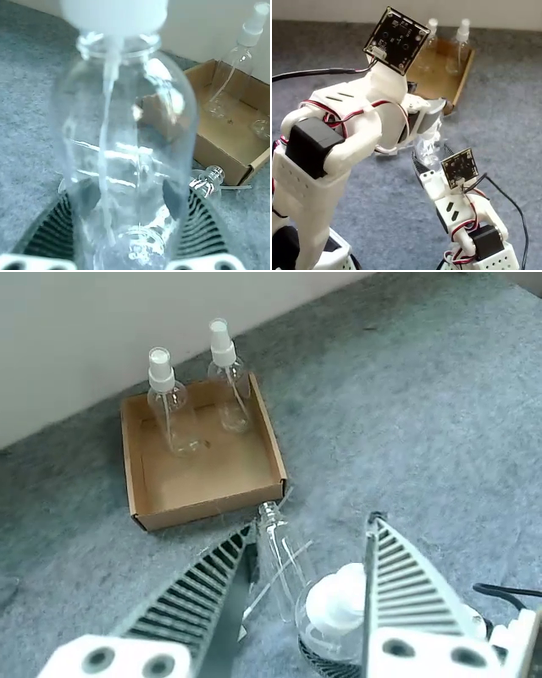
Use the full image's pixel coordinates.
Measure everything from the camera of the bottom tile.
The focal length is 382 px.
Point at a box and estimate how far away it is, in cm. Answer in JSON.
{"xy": [140, 476], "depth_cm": 41.0}
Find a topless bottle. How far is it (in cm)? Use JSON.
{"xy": [275, 552], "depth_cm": 38.1}
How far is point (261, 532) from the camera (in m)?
0.39
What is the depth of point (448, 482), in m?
0.41
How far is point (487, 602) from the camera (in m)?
0.35
